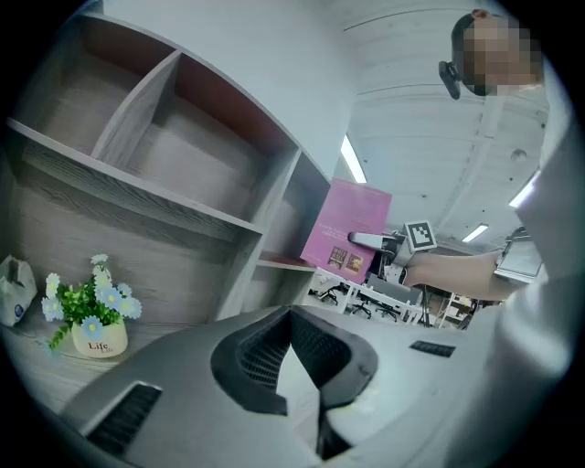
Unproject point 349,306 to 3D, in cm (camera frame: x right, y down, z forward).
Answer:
(116.3, 152.9, 255.5)

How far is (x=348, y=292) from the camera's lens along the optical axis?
231.2 cm

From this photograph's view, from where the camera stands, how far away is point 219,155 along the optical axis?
0.30 meters

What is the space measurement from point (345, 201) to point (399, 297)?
8.132 ft

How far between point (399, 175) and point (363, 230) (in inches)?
116.62

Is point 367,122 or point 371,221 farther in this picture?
point 367,122

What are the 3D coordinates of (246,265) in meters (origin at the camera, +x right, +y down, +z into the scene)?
(-0.109, 0.075, 0.306)

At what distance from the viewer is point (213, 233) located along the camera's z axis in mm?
337

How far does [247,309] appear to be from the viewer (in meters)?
0.45

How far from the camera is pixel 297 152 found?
1.022 feet

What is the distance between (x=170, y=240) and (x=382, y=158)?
296.2cm

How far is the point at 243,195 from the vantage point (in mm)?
382

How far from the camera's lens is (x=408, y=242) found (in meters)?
0.24

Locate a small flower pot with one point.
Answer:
[90, 317]

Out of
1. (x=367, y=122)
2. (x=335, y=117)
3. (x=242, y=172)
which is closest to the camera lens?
(x=242, y=172)

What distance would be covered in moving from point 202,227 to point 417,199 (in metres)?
4.02

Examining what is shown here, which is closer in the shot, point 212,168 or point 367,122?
point 212,168

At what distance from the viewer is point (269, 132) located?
0.28 m
